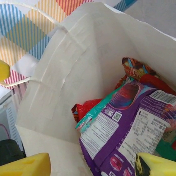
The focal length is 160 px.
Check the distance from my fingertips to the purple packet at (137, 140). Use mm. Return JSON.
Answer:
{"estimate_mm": 108}
